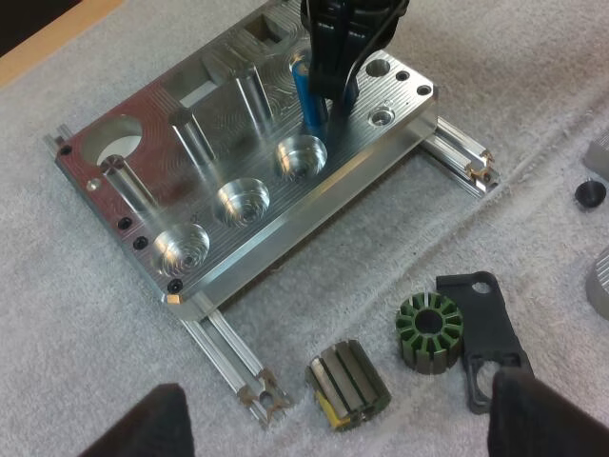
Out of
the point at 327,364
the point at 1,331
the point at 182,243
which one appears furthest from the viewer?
the point at 1,331

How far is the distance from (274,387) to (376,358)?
0.07 meters

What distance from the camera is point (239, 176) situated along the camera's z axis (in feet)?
1.30

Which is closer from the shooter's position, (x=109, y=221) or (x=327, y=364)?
(x=327, y=364)

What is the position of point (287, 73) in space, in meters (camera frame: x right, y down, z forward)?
(-0.022, -0.125, 0.439)

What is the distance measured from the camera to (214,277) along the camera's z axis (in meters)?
0.37

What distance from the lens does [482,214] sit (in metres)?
0.41

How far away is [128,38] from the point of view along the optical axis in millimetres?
575

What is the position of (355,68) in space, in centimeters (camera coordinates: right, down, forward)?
(2.1, -9.3, 31.4)

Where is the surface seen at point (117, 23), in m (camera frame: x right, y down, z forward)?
(-0.202, -0.218, 0.591)

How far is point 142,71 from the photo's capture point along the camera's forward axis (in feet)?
1.80

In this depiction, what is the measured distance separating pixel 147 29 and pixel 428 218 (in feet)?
1.16

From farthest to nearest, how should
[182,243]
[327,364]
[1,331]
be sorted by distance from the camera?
[1,331] > [182,243] > [327,364]

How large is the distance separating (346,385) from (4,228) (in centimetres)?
32.5

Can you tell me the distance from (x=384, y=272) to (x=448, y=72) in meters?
0.19

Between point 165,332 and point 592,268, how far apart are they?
0.929 feet

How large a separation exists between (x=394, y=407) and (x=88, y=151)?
0.953 feet

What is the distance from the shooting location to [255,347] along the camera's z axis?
0.39 meters

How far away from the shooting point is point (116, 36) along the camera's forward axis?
1.904 feet

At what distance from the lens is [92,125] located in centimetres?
44.8

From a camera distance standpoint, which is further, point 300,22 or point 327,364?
point 300,22

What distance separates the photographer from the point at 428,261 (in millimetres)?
397
